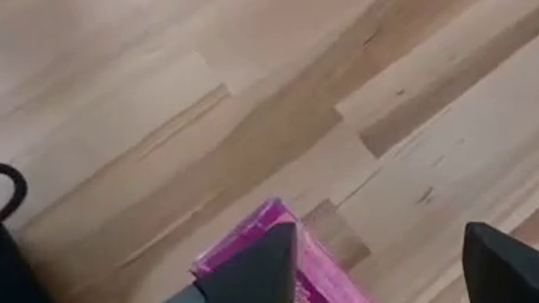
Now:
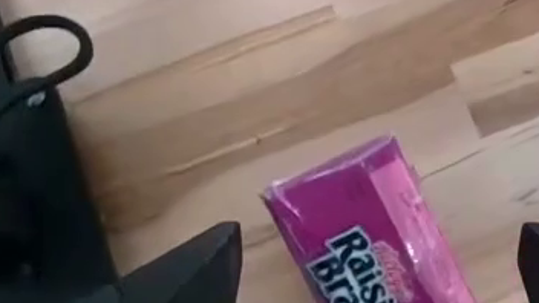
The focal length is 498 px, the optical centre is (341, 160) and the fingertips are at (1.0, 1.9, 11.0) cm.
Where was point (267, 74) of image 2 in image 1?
[183, 157]
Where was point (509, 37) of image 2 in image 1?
[375, 70]
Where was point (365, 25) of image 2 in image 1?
[255, 93]
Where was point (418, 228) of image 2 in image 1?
[313, 259]
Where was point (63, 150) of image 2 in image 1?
[21, 275]
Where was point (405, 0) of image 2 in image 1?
[283, 64]
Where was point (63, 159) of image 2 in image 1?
[24, 283]
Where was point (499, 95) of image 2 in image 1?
[382, 119]
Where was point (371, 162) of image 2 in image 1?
[263, 222]
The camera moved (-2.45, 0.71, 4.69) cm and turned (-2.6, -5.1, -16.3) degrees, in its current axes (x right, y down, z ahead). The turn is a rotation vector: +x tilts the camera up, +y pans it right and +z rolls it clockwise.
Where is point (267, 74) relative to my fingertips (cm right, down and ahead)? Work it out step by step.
Same point in image 1: (183, 157)
Lens distortion: small
With the camera's turn undone = (183, 157) rotated by (2.6, 5.1, 16.3) degrees = (240, 98)
Shift in x = 240 - 267 = -27 px
Pixels from centre = 240 - 341 = -101 px
Depth = (focal length * move right - pixels from centre * move ahead) / shift = (498 * (-2.45) - (-101) * 4.69) / (-27) = (-1220.1 - (-473.69)) / (-27) = -746.41 / (-27) = 27.6 cm
Right of the camera = (x - centre x) * depth / focal length = (267 - 341) * 27.6 / 498 = -4.1 cm
Down from the camera = (y - centre y) * depth / focal length = (74 - 160) * 27.6 / 498 = -4.8 cm
From the fingertips = (right, down, depth) - fingertips = (-4.1, -4.8, 27.6) - (1.0, 1.9, 11.0) = (-5.1, -6.7, 16.6) cm
Between the fingers? no
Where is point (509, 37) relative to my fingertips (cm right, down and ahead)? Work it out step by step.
Same point in image 1: (375, 70)
Lens distortion: small
With the camera's turn undone = (375, 70) rotated by (2.6, 5.1, 16.3) degrees = (448, 65)
Shift in x = 448 - 509 = -61 px
Pixels from centre = 448 - 341 = 107 px
Depth = (focal length * move right - pixels from centre * move ahead) / shift = (498 * (-2.45) - 107 * 4.69) / (-61) = (-1220.1 - 501.83) / (-61) = -1721.93 / (-61) = 28.2 cm
Right of the camera = (x - centre x) * depth / focal length = (509 - 341) * 28.2 / 498 = 9.5 cm
Down from the camera = (y - centre y) * depth / focal length = (37 - 160) * 28.2 / 498 = -7.0 cm
From the fingertips = (right, down, depth) - fingertips = (9.5, -7.0, 28.2) - (1.0, 1.9, 11.0) = (8.5, -8.9, 17.2) cm
Between the fingers? no
